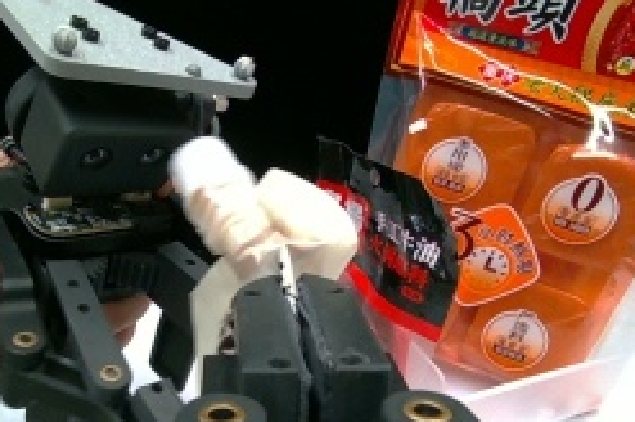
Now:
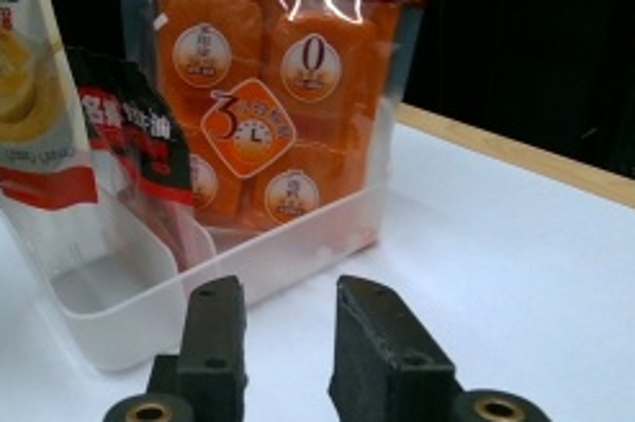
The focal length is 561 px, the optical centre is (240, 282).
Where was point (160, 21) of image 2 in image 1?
[417, 126]
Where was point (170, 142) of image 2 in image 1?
[435, 273]
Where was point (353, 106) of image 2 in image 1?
[619, 260]
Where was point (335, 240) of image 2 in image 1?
[560, 402]
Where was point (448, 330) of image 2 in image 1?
out of view
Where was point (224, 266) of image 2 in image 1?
hidden
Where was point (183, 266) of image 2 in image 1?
hidden
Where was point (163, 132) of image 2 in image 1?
[428, 259]
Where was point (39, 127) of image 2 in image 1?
hidden
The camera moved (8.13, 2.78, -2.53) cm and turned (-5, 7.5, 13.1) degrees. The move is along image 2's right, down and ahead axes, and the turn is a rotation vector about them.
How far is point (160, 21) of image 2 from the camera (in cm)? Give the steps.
Match in image 1: (417, 126)
Lens distortion: small
Corrected for the turn = (417, 126) rotated by (5, -7.5, -13.1) degrees = (299, 49)
Disparity in x = 299 − 160 = 139 px
Pixels from centre = 299 − 240 = 59 px
Depth = (focal length × move right − pixels from centre × move ahead) ÷ disparity = (561 × 8.13 − 59 × (-2.53)) ÷ 139 = (4560.93 − (-149.27)) ÷ 139 = 4710.2 ÷ 139 = 33.9 cm
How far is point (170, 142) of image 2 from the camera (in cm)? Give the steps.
Match in image 1: (435, 273)
Lens distortion: small
Corrected for the turn = (435, 273) rotated by (5, -7.5, -13.1) degrees = (345, 191)
Disparity in x = 345 − 170 = 175 px
Pixels from centre = 345 − 240 = 105 px
Depth = (focal length × move right − pixels from centre × move ahead) ÷ disparity = (561 × 8.13 − 105 × (-2.53)) ÷ 175 = (4560.93 − (-265.65)) ÷ 175 = 4826.58 ÷ 175 = 27.6 cm
